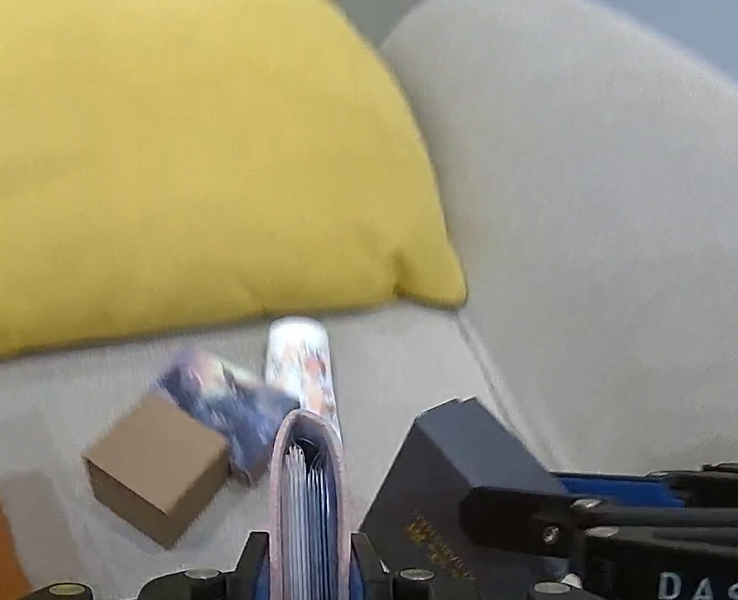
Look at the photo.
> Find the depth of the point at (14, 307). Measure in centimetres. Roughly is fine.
around 37 centimetres
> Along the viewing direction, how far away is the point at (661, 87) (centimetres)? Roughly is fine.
around 41 centimetres
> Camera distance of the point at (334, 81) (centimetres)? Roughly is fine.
around 49 centimetres
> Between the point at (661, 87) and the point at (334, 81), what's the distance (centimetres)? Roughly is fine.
around 25 centimetres
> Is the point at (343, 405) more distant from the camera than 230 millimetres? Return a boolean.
true
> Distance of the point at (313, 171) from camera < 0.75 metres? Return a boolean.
true
